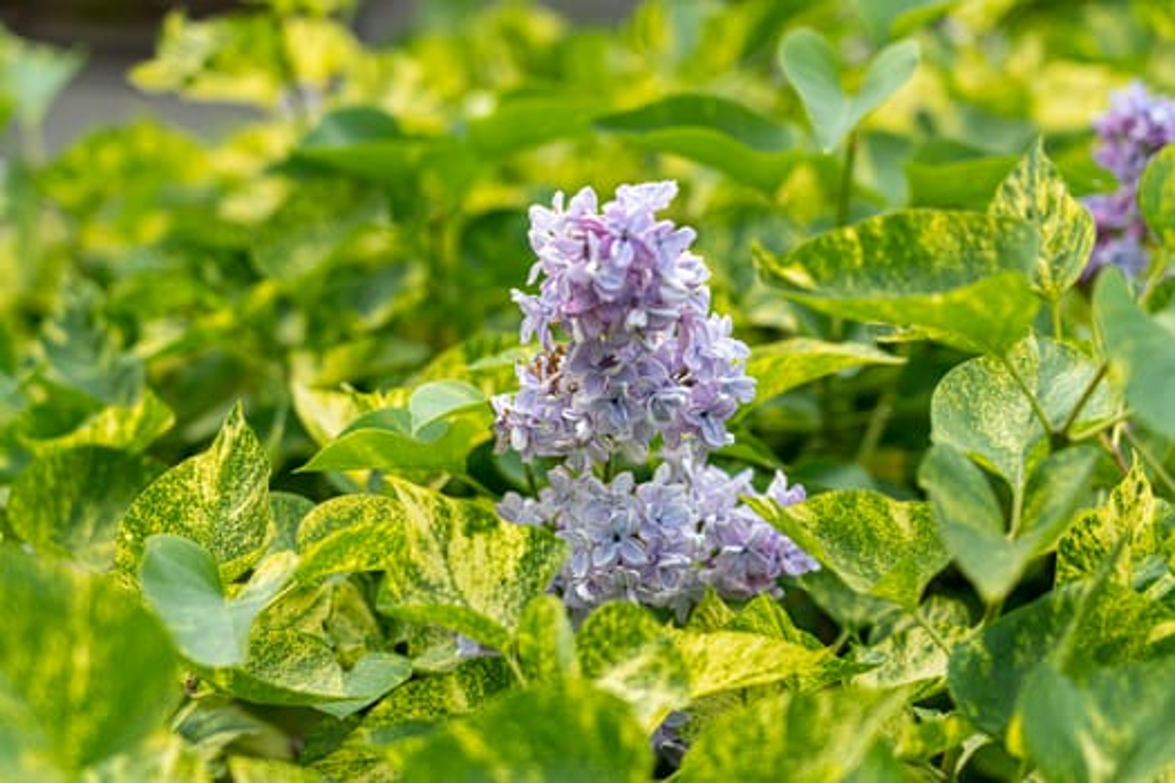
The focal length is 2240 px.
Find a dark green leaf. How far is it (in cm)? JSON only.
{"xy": [207, 598], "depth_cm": 65.3}
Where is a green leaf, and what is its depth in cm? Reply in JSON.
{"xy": [920, 276], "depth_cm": 69.4}
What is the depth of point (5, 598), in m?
0.604
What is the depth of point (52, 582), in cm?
60.1
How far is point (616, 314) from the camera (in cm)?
67.0
